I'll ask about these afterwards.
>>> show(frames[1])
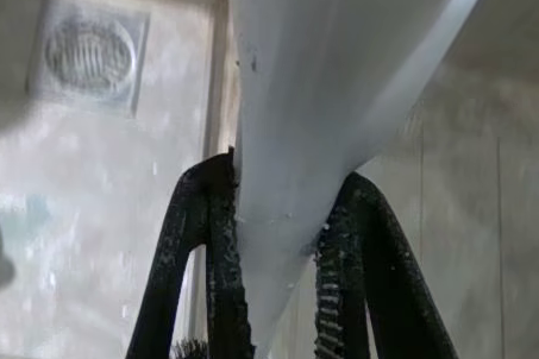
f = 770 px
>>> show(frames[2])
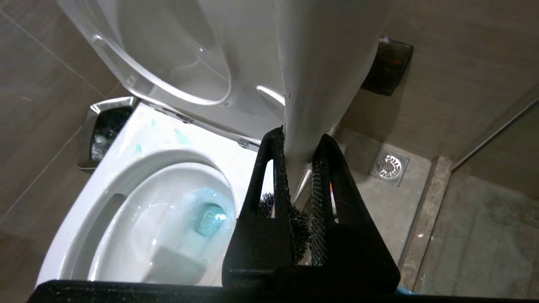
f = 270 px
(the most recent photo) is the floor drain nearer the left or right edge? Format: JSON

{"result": "right"}

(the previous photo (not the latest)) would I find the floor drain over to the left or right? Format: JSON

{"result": "left"}

